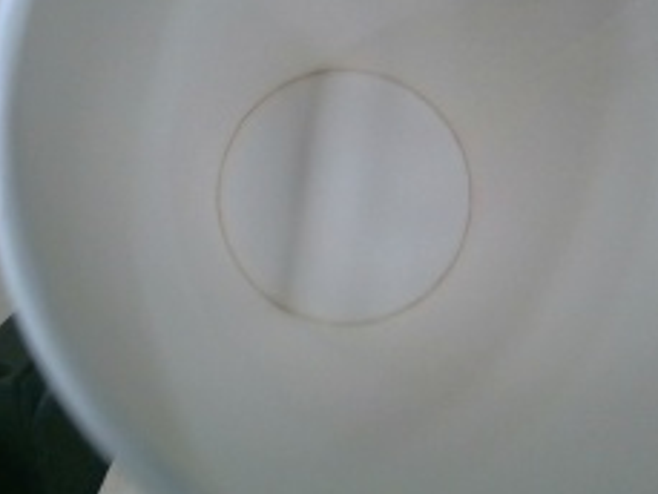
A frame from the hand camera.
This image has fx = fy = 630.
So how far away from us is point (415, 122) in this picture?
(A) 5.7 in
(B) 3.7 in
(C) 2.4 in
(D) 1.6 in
A
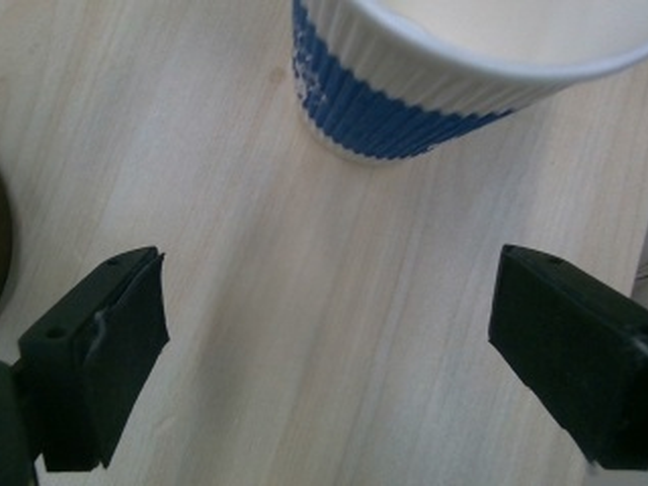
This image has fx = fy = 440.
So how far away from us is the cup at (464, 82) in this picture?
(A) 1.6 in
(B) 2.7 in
B
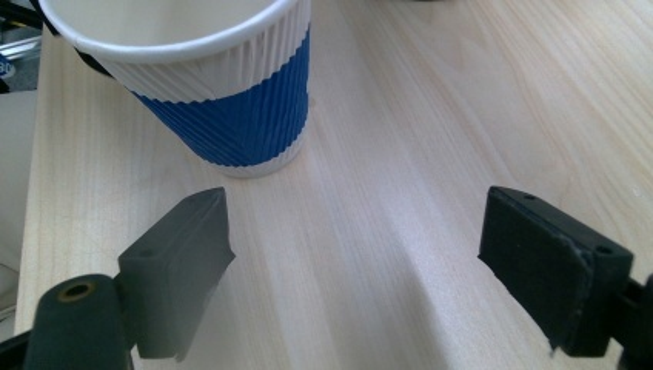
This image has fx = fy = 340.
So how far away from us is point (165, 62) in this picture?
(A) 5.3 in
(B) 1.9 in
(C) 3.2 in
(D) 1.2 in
C
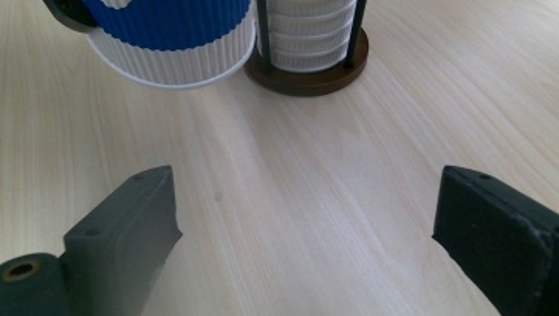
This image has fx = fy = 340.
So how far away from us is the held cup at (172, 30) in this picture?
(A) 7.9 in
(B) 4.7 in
B
